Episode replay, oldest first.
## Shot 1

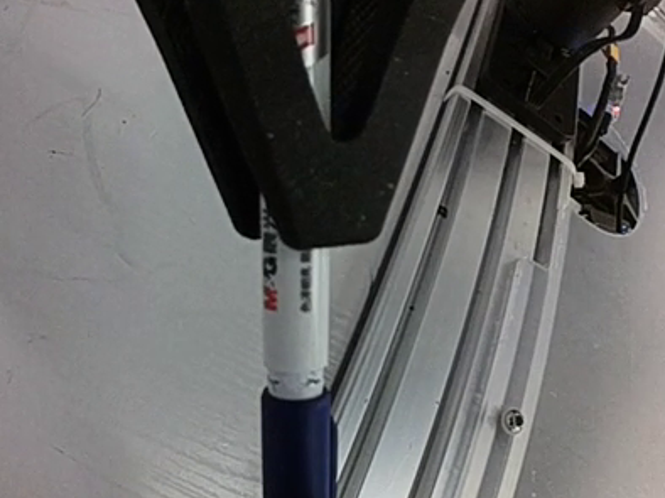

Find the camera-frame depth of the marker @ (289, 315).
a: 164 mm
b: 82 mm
b
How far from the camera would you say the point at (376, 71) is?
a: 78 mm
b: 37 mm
a
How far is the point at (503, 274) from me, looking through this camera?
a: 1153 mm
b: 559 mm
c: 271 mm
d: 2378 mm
c
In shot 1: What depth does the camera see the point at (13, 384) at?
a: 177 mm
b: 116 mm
a
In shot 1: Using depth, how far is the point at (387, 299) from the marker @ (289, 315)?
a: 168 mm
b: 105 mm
a
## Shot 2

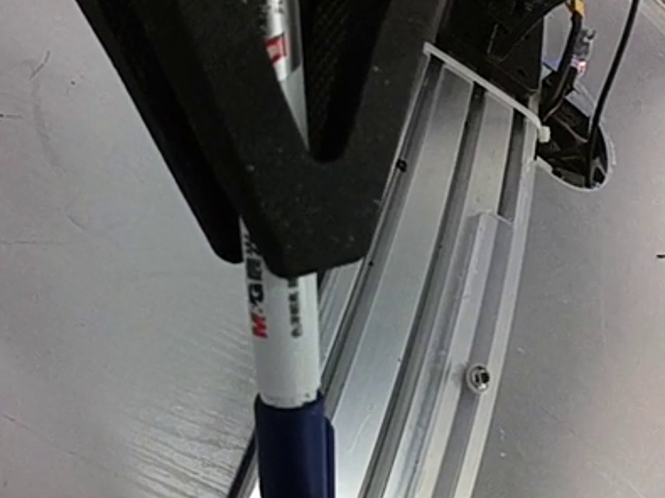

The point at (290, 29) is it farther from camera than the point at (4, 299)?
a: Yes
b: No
b
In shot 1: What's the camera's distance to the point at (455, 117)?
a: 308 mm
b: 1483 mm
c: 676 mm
a
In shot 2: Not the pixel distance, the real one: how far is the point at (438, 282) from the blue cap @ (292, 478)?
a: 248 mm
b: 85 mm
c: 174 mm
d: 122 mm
c
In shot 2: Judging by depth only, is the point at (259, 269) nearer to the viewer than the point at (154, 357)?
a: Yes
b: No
a
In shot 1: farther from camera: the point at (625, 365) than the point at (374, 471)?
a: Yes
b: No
a
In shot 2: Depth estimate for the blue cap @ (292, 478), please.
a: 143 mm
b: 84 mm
b
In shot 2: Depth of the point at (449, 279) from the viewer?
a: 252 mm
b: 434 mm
a
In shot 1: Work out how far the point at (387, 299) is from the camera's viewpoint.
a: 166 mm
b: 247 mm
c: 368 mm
b
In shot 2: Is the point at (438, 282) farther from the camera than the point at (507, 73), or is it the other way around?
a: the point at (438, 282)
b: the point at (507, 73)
b
